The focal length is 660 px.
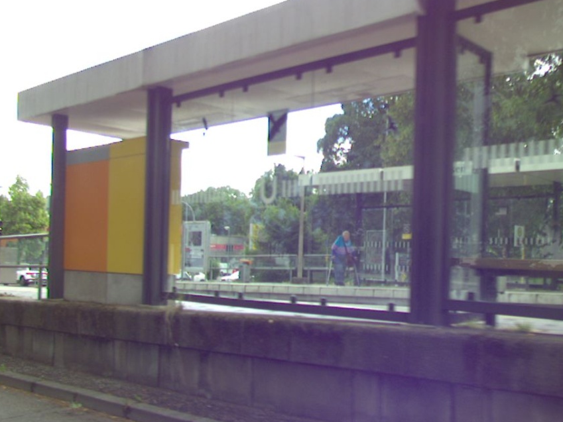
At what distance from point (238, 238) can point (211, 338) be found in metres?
1.05

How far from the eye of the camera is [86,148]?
339 inches

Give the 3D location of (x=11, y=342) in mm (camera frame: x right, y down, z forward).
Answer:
(-3770, 1813, 9507)

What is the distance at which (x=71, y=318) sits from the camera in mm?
8103

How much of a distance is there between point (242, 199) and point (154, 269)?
1.46 meters

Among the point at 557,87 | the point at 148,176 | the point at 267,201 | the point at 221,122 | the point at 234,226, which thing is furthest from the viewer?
the point at 221,122

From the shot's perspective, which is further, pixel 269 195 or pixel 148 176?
pixel 148 176

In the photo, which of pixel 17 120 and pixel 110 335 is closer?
pixel 110 335

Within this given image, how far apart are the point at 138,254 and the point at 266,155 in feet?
7.71

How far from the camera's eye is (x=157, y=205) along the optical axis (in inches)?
286

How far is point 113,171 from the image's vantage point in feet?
26.8

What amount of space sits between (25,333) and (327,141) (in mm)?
32018

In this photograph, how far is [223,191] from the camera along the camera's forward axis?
261 inches

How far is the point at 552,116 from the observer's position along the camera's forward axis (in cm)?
2547

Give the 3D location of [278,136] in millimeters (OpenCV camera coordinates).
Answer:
(-16, -652, 6068)

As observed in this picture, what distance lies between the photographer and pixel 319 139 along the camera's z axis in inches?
1684

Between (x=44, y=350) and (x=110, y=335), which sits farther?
(x=44, y=350)

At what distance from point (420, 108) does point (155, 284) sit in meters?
3.68

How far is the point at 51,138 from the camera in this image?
908 centimetres

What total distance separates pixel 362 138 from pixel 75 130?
30176mm

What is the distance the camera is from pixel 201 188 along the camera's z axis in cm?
688

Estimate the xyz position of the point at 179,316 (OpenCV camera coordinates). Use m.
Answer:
(-1.00, 1.01, 6.55)

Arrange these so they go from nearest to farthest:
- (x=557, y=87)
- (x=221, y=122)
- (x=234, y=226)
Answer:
(x=557, y=87) < (x=234, y=226) < (x=221, y=122)
